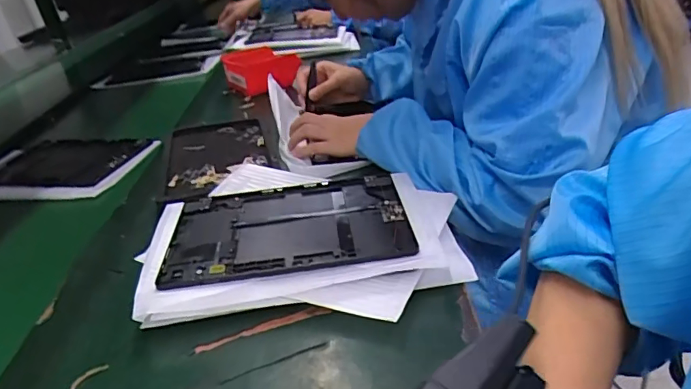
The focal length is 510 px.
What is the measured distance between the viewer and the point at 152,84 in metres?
1.278

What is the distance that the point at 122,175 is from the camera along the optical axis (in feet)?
2.396

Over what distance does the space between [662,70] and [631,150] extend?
1.270ft

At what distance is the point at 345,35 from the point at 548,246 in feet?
3.256

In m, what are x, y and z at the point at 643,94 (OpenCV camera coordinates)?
(0.347, -0.116, 0.588)

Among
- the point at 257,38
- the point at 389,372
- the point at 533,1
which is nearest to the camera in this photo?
the point at 389,372

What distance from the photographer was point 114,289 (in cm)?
48.7

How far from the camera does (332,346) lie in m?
0.401

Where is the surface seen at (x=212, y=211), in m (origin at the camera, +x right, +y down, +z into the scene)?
(-0.145, 0.019, 0.553)

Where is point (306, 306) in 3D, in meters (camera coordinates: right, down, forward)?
(-0.033, 0.095, 0.432)

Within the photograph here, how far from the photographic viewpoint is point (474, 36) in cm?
52.1

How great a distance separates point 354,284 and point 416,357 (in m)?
0.077

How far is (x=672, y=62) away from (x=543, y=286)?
1.470ft

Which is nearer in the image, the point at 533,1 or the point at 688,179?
the point at 688,179

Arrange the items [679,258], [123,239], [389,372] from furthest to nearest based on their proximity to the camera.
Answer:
[123,239], [389,372], [679,258]

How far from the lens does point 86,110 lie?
4.763ft

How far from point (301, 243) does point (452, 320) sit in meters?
0.155

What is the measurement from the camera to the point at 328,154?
0.692m

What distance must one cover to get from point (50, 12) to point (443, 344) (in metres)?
1.734

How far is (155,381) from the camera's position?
15.16 inches

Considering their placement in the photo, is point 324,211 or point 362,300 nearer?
point 362,300

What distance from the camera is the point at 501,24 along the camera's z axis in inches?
20.01

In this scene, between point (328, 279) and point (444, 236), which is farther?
point (444, 236)
